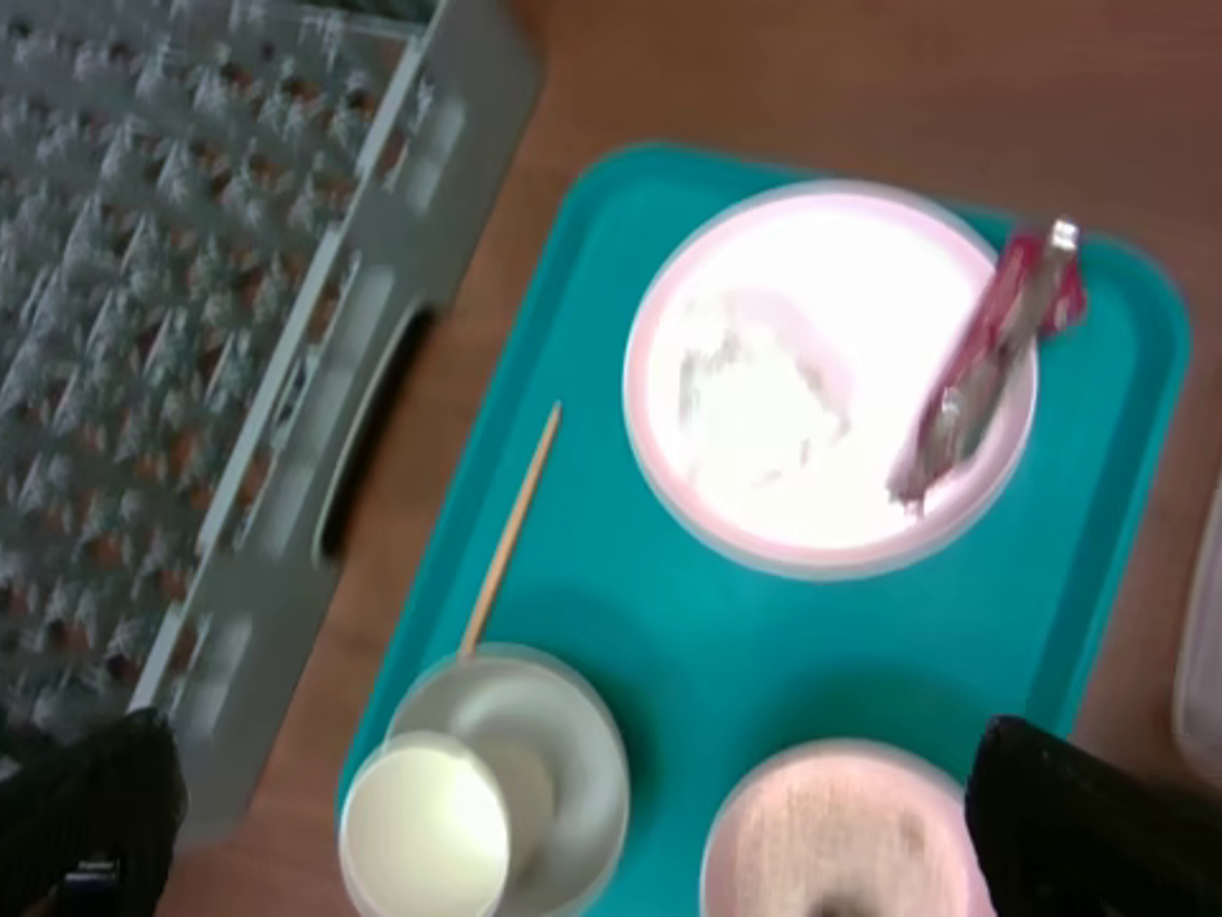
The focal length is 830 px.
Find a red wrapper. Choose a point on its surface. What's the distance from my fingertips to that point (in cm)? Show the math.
Where the fingertips would meet: pixel (568, 758), depth ≈ 9.5 cm
Red wrapper: pixel (986, 357), depth ≈ 34.5 cm
Ahead = object depth − fingertip depth = 34.5 − 9.5 = 25.0 cm
Right of the fingertips ≈ 17.5 cm
Down from the fingertips ≈ -7.6 cm
Straight-line distance = √(ahead² + right² + down²) = √(25.0² + 17.5² + (-7.6)²) = 31.4 cm
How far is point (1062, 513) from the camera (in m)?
0.366
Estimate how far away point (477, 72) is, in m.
0.425
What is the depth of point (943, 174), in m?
0.410
